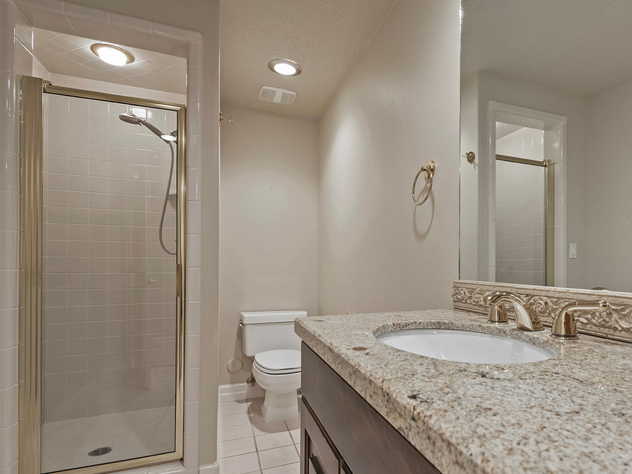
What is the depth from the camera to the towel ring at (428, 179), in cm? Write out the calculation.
Edges: (427, 161), (418, 206)
True size across the line of sight ≈ 19.3 cm
Size in the image = √((427 - 418)² + (206 - 161)²) = 46 px
Focal length ≈ 350 px
Distance from the camera = focal length × true size / size in the image = 350 × 19.3 / 46 = 146.8 cm
